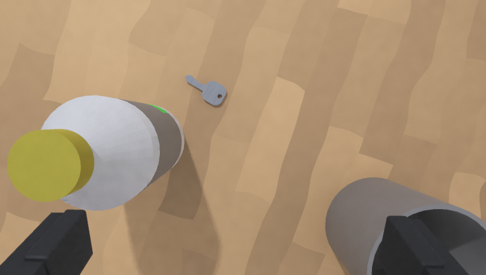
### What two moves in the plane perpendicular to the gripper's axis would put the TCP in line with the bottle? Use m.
0.067 to the left / 0.007 up

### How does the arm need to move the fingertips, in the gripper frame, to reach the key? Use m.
0.027 to the left / 0.005 up / 0.198 forward

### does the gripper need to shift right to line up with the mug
yes

